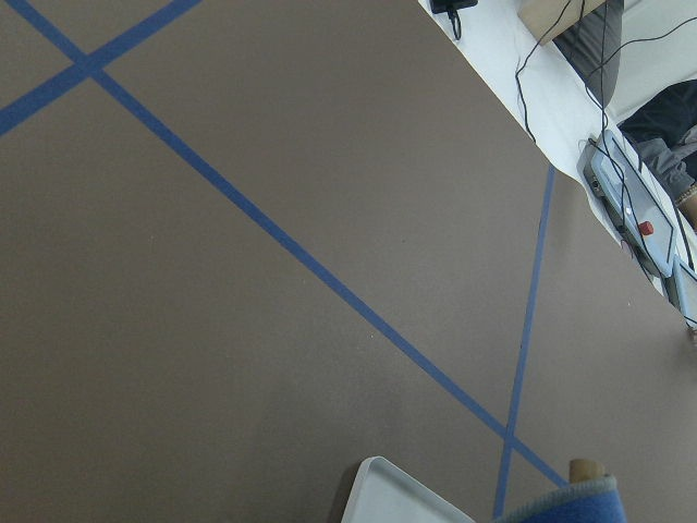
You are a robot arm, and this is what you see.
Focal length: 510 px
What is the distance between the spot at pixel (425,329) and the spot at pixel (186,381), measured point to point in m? About 0.196 m.
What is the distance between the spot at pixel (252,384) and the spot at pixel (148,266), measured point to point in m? About 0.086 m.
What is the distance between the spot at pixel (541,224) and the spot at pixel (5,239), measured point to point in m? About 0.523 m.
